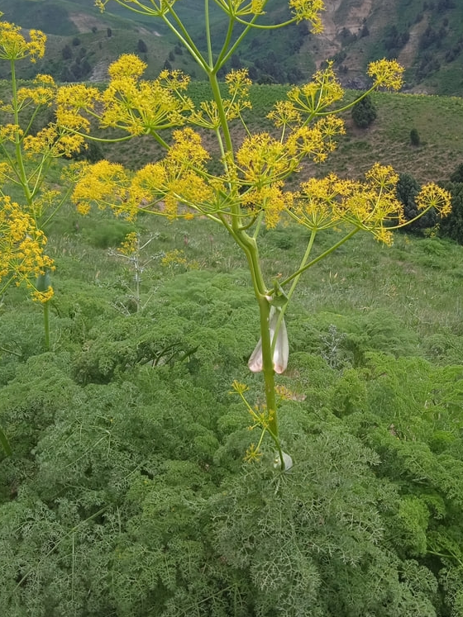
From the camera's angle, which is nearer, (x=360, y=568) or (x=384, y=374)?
(x=360, y=568)

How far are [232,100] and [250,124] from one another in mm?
45774

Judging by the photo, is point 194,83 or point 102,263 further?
point 194,83

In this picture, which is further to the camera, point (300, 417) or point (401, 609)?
point (300, 417)

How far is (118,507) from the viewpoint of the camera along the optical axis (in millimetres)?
2873

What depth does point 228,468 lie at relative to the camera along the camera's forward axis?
3.03 m

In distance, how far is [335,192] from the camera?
7.45 ft

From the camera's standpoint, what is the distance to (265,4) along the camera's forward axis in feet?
6.75

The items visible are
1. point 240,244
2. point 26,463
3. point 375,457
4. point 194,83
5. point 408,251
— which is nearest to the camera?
point 240,244

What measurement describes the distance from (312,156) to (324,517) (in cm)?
172

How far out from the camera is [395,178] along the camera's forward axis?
224cm

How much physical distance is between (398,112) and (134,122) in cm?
5303

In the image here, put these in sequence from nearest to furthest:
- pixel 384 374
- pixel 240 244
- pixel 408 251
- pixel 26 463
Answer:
1. pixel 240 244
2. pixel 26 463
3. pixel 384 374
4. pixel 408 251

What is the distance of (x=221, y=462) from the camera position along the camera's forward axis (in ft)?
9.98

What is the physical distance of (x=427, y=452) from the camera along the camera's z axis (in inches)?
116

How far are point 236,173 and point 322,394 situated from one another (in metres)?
2.14

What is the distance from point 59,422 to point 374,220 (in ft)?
7.23

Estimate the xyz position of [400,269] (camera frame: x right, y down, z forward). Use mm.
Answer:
(5608, -1286, 16262)

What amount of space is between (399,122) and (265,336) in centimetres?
5116

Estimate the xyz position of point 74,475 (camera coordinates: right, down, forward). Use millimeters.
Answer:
(-890, 951, 2859)

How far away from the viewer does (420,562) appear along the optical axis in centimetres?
276

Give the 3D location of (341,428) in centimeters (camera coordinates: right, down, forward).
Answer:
(67, 73, 301)

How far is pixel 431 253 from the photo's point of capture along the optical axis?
20.1 metres
